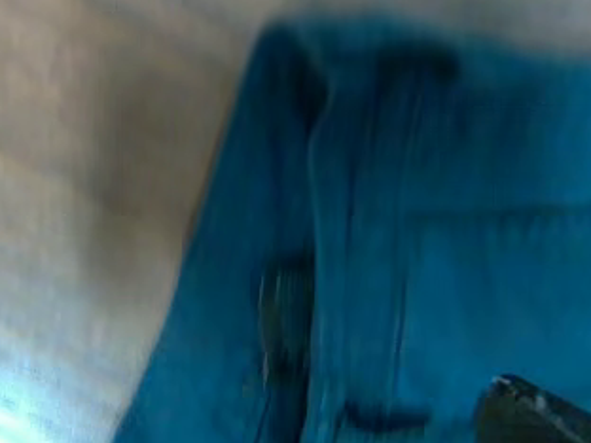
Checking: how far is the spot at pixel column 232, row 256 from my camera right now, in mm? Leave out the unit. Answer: 196
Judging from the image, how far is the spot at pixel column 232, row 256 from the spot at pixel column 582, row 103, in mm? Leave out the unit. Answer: 131
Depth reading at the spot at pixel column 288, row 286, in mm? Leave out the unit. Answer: 200
